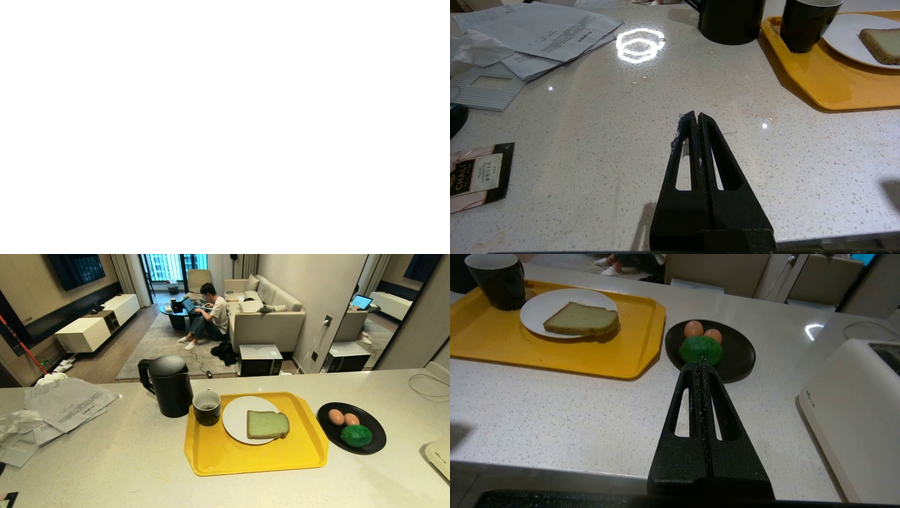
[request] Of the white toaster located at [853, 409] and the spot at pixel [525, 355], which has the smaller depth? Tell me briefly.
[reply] The white toaster located at [853, 409], I think.
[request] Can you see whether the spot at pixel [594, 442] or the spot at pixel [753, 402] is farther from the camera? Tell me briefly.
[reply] My answer is the spot at pixel [753, 402].
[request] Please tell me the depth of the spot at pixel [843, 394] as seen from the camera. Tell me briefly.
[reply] It's about 327 mm away.
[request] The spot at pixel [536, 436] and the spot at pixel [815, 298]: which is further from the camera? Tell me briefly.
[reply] I think the spot at pixel [815, 298].
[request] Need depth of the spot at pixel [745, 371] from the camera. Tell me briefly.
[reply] The spot at pixel [745, 371] sits about 463 mm away.
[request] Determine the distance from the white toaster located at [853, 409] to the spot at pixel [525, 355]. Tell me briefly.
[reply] About 557 mm, straight-line.
